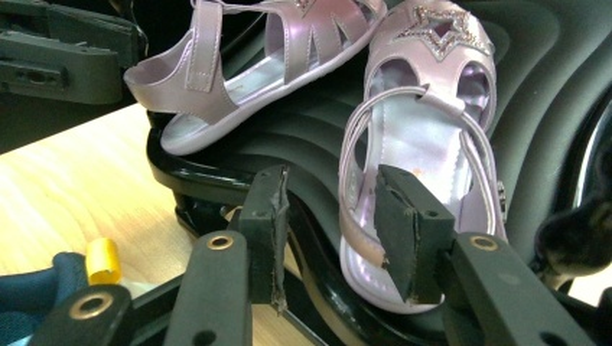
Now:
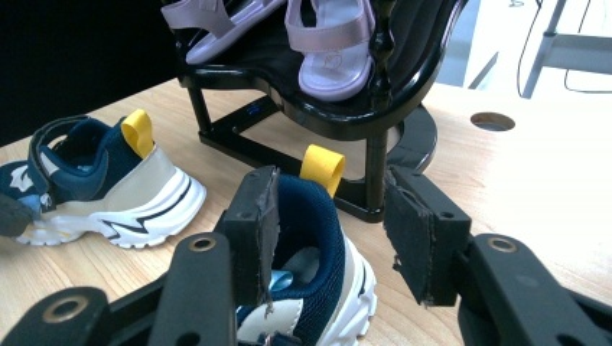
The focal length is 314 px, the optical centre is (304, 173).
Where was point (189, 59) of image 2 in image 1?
[167, 147]
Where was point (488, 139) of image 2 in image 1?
hidden
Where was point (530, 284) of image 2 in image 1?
on the gripper
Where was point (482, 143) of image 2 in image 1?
hidden
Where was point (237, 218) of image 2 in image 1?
on the gripper
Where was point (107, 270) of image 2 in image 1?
out of view
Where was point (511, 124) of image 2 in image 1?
hidden
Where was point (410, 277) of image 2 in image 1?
on the gripper
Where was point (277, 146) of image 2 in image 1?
hidden
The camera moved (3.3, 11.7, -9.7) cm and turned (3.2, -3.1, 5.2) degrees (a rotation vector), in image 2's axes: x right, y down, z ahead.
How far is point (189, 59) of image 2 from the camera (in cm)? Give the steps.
Same point in image 1: (167, 147)
Lens distortion: small
With the camera's turn undone = (167, 147) rotated by (-3.2, 3.1, -5.2) degrees = (186, 176)
Shift in y = 176 - 59 = 117 px
Pixels from centre = 176 - 173 = 3 px
Depth = (focal length * move down - pixels from centre * move ahead) / shift = (314 * 11.7 - 3 * (-9.7)) / 117 = (3673.8 - (-29.1)) / 117 = 3702.9 / 117 = 31.6 cm
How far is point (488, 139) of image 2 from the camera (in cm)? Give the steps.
Same point in image 1: hidden, so can't triangulate
Depth ~ 35.8 cm
